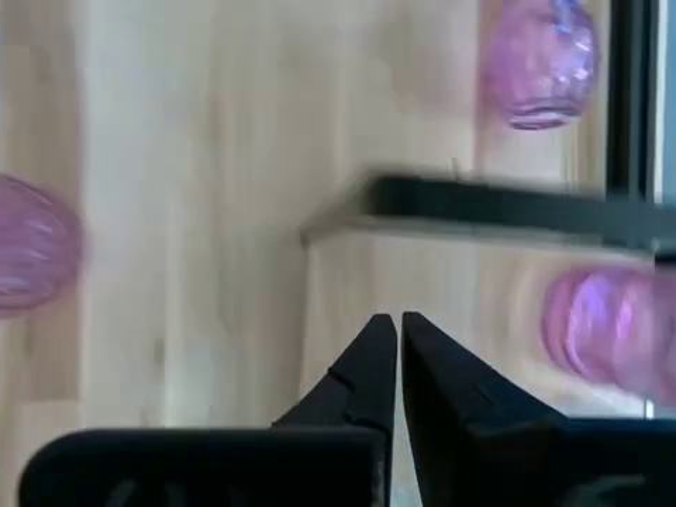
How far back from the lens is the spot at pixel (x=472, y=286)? The camera is 23.6 cm from the spot at pixel (x=472, y=286).
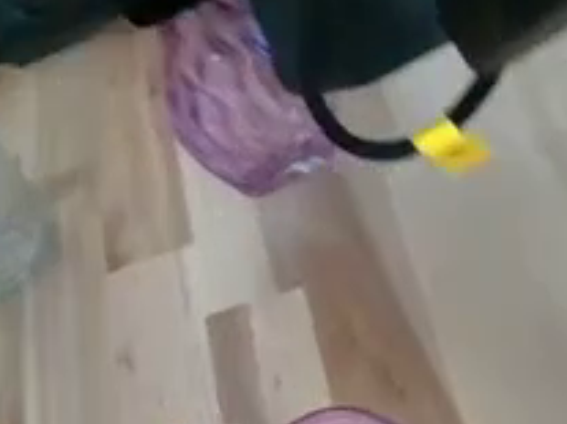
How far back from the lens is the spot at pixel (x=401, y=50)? The camera is 24.8 cm from the spot at pixel (x=401, y=50).
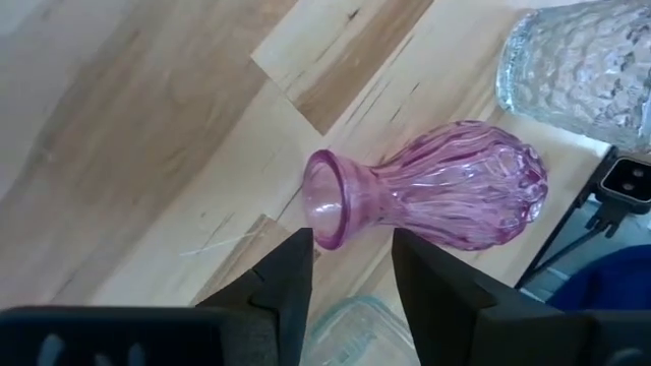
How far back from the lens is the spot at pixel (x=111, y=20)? The camera is 8.4 cm from the spot at pixel (x=111, y=20).
